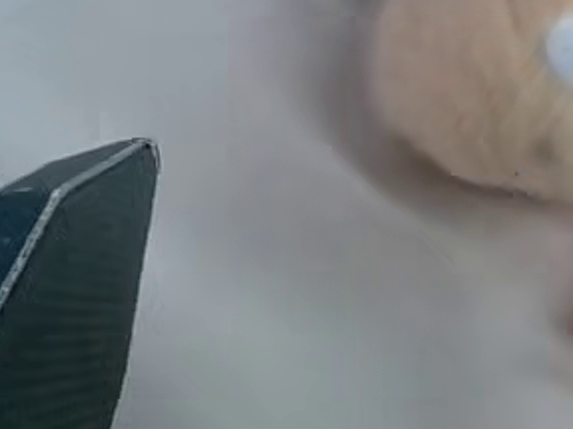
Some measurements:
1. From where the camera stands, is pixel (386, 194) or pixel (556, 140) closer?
pixel (556, 140)
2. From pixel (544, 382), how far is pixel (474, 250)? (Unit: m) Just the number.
0.03
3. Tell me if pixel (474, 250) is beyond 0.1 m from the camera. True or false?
True
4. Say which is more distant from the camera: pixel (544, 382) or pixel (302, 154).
pixel (302, 154)
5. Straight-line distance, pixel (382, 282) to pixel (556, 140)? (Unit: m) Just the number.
0.04
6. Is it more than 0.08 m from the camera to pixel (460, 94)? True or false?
True
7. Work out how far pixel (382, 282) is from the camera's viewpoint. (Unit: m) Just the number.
0.16
